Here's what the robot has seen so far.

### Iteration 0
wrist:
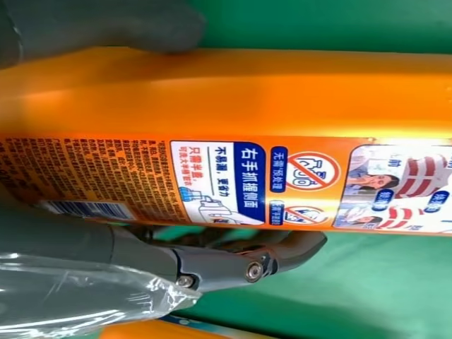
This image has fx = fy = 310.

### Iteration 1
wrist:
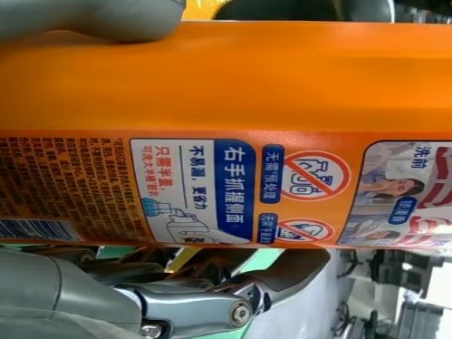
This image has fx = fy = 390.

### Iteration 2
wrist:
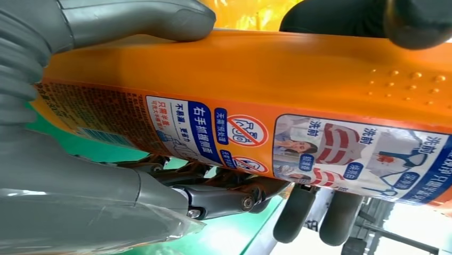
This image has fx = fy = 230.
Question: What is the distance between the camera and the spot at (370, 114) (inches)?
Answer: 2.9

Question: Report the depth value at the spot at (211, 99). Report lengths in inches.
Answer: 3.6

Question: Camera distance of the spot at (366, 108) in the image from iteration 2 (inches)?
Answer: 2.9

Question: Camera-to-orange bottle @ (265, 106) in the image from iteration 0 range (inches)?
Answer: 3.6

